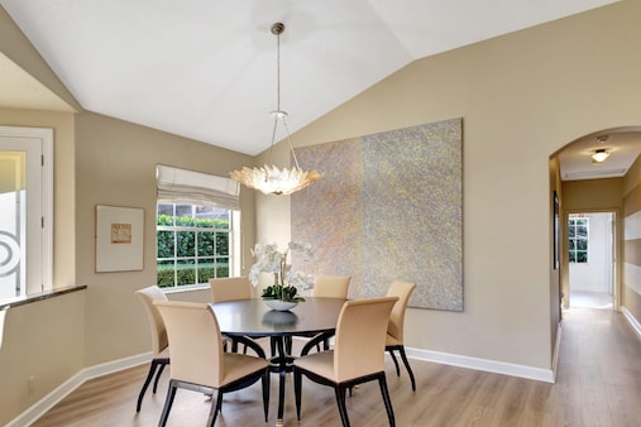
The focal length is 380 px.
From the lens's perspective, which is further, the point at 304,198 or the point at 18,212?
the point at 304,198

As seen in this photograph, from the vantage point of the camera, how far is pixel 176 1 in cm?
298

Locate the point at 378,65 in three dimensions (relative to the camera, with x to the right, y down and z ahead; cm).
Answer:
(67, -170, 440)

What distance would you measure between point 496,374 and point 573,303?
6317 mm

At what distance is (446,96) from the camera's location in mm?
4184

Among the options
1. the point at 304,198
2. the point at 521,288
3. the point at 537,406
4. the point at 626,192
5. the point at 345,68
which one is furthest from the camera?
the point at 626,192

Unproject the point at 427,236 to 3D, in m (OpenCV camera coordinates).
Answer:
(1.21, 0.27, 4.17)

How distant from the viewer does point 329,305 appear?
338 cm

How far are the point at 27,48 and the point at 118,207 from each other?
164 centimetres

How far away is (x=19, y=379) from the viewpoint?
2.74m

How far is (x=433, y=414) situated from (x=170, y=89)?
12.6 ft

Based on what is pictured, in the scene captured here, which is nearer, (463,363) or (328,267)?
(463,363)

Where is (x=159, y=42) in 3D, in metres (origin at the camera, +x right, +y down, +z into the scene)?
(-1.35, -1.44, 3.31)

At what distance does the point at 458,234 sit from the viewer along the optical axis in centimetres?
398

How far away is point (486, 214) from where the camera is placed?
3.87 m

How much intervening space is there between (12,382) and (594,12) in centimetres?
554

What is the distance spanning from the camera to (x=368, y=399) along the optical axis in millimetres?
3081

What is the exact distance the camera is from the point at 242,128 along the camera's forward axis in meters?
5.02

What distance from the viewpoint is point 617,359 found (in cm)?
412

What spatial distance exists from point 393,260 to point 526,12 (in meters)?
2.77

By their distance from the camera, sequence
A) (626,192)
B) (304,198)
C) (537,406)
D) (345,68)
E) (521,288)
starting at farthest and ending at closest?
(626,192)
(304,198)
(345,68)
(521,288)
(537,406)

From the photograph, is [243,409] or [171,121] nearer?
[243,409]

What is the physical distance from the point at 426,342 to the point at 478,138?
230 cm
